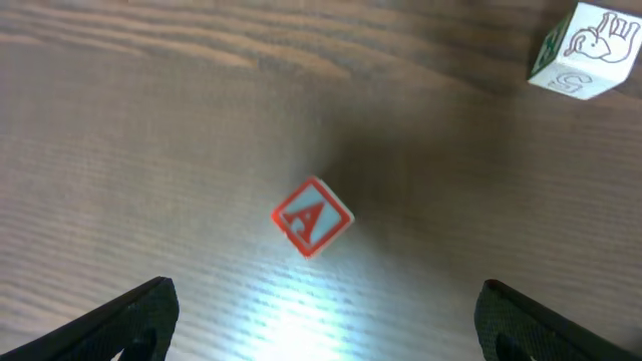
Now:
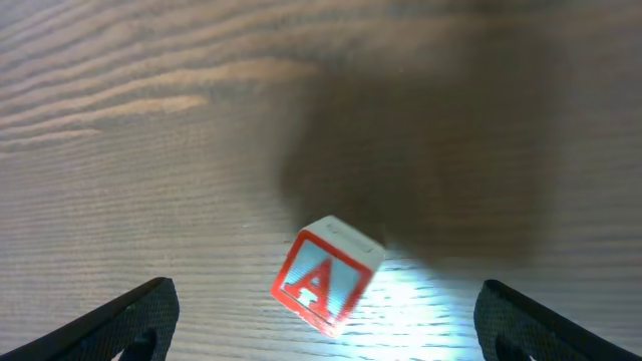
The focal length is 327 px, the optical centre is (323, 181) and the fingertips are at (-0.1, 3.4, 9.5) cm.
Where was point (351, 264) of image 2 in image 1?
[338, 209]
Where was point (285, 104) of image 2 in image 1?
[316, 92]
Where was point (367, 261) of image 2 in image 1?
[348, 212]
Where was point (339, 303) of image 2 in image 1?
[319, 236]
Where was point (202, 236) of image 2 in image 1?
[211, 167]
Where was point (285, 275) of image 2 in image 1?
[286, 205]
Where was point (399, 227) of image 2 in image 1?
[368, 206]
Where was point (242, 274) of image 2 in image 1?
[235, 207]
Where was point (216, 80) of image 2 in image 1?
[267, 54]
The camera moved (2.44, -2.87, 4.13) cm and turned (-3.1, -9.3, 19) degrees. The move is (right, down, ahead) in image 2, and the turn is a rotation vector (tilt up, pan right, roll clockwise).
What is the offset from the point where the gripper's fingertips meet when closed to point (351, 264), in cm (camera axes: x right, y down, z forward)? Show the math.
In image 1: (338, 209)
Lens distortion: small
Without the rotation = (338, 209) rotated by (3.1, 9.3, -19) degrees = (397, 177)
Disparity in y = 177 − 264 = -87 px
Pixels from centre = 177 − 181 = -4 px
Depth = (focal length × move down − pixels from centre × move ahead) / disparity = (327 × (-2.87) − (-4) × 4.13) / (-87) = (-938.49 − (-16.52)) / (-87) = -921.97 / (-87) = 10.6 cm
Right of the camera = (x − centre x) × depth / focal length = (351 − 323) × 10.6 / 327 = 0.9 cm
Down from the camera = (y − centre y) × depth / focal length = (264 − 181) × 10.6 / 327 = 2.7 cm
Offset = (right, down, depth) − fingertips = (0.9, 2.7, 10.6) − (-0.1, 3.4, 9.5) = (1.0, -0.7, 1.1) cm
Is that point where the fingertips would close? maybe
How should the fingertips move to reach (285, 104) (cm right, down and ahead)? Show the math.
In image 1: (316, 92)
Lens distortion: small
Without the rotation = (316, 92) rotated by (3.1, 9.3, -19) degrees = (336, 71)
Disparity in x = 336 − 285 = 51 px
Pixels from centre = 336 − 323 = 13 px
Depth = (focal length × move right − pixels from centre × move ahead) / disparity = (327 × 2.44 − 13 × 4.13) / 51 = (797.88 − 53.69) / 51 = 744.19 / 51 = 14.6 cm
Right of the camera = (x − centre x) × depth / focal length = (285 − 323) × 14.6 / 327 = -1.7 cm
Down from the camera = (y − centre y) × depth / focal length = (104 − 181) × 14.6 / 327 = -3.4 cm
Offset = (right, down, depth) − fingertips = (-1.7, -3.4, 14.6) − (-0.1, 3.4, 9.5) = (-1.6, -6.8, 5.1) cm
Is that point where the fingertips would close? no
